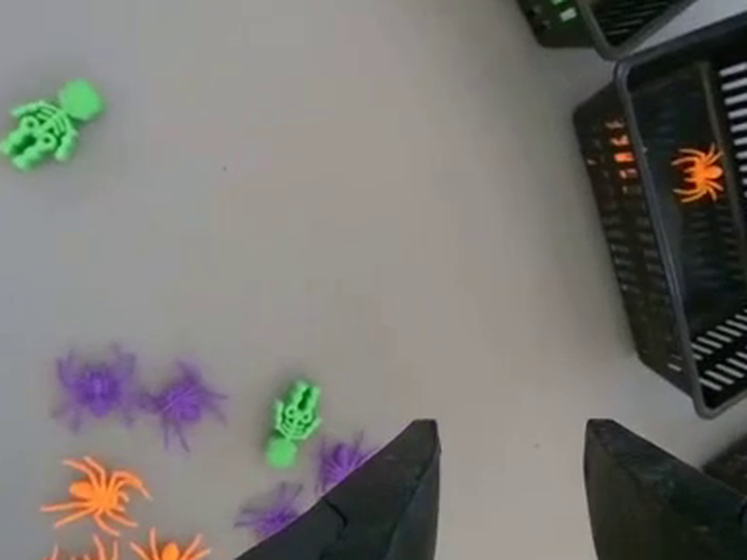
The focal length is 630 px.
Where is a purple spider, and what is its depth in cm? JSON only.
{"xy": [99, 382], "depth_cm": 22.7}
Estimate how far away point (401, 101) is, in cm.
25.3
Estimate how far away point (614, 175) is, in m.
0.267
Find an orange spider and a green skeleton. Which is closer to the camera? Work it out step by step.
Orange spider: pixel (103, 497), depth ~ 23.4 cm
Green skeleton: pixel (43, 136), depth ~ 20.2 cm
Depths: 20.2 < 23.4
Closer to the camera: green skeleton
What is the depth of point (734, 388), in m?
0.283
